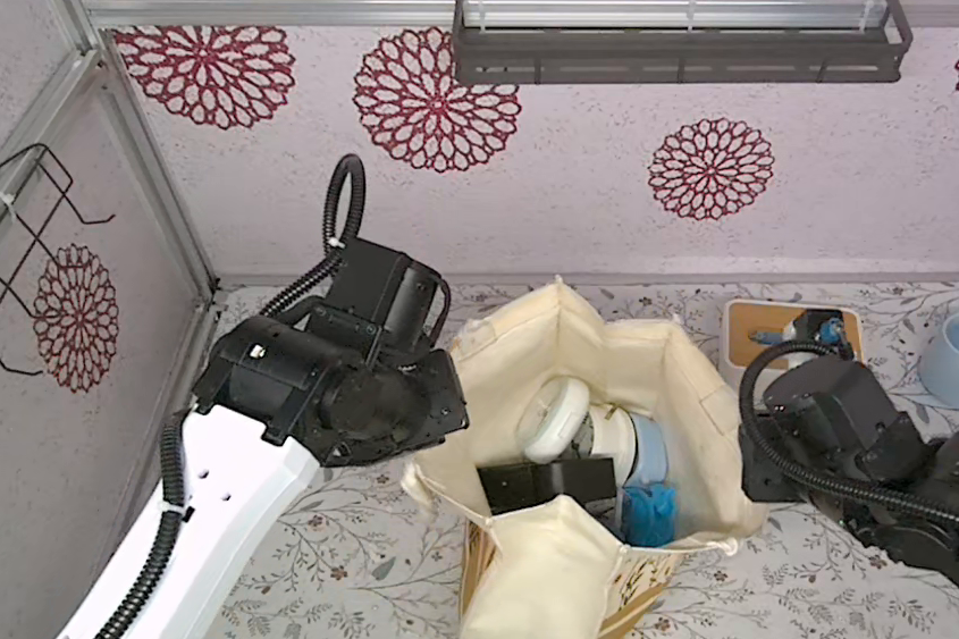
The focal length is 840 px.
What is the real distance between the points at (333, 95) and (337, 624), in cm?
62.8
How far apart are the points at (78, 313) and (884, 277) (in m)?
1.069
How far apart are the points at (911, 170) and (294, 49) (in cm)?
81.0
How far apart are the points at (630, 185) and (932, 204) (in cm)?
42.3
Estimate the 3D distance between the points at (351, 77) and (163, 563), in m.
0.758
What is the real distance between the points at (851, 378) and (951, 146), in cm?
76.1
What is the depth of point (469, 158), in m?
1.124
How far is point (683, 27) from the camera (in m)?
0.944
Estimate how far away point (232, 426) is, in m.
0.457
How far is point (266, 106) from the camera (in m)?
1.056
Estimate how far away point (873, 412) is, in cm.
51.2
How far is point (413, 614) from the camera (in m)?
0.916
